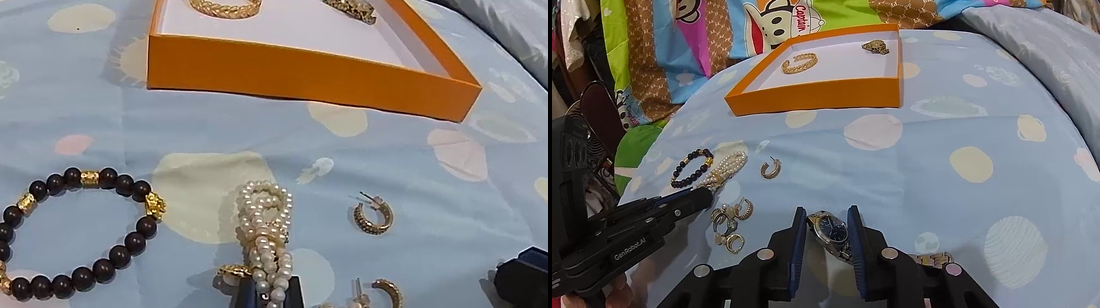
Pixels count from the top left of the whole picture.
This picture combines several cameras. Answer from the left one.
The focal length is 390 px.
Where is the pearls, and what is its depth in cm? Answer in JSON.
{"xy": [264, 232], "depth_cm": 14.0}
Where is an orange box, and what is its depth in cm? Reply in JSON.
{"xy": [307, 79], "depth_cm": 20.5}
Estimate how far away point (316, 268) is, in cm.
14.8
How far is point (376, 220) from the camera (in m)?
0.170
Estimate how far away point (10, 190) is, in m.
0.139
